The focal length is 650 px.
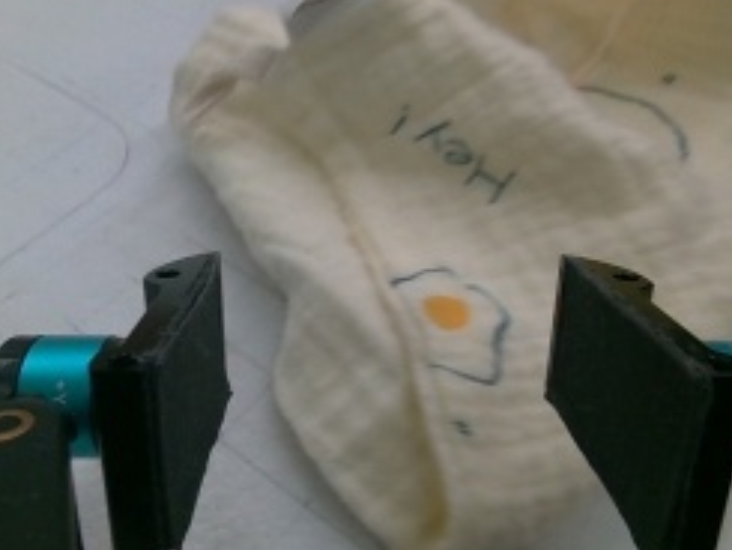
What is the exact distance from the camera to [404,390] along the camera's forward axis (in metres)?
0.12

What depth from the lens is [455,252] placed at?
0.17 meters

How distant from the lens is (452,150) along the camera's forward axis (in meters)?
0.18

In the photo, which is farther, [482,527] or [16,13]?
[16,13]

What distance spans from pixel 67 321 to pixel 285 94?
0.269 feet

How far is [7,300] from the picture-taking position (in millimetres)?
159

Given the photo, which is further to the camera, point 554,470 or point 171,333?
point 554,470

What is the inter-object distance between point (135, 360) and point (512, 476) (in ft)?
0.23

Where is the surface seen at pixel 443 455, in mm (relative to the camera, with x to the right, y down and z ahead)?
(13, 30, 109)

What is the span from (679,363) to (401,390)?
0.06m

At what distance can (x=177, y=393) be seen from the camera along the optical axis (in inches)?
3.00

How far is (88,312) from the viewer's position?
159 mm

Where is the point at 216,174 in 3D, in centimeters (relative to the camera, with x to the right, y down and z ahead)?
(-4.1, -2.8, 17.6)

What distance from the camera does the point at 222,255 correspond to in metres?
0.18

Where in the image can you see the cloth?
[497, 138]

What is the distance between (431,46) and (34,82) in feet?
0.47

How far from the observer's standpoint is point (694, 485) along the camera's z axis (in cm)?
7.1

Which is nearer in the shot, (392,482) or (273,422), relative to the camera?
(392,482)
